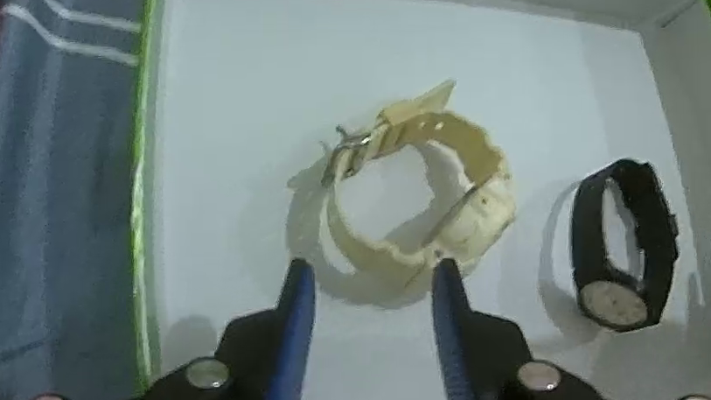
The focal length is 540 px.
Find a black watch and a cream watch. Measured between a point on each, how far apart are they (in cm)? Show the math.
Black watch: at (630, 301), depth ≈ 17.2 cm
Cream watch: at (484, 210), depth ≈ 17.3 cm
Gap in the image plane ≈ 6.6 cm
Depth gap = 17.3 - 17.2 = 0.1 cm
Total distance = √(gap in the image plane² + depth gap²) = √(6.6² + 0.1²) = 6.6 cm
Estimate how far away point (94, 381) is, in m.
0.144
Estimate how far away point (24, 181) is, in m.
0.157
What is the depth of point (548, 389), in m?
0.073
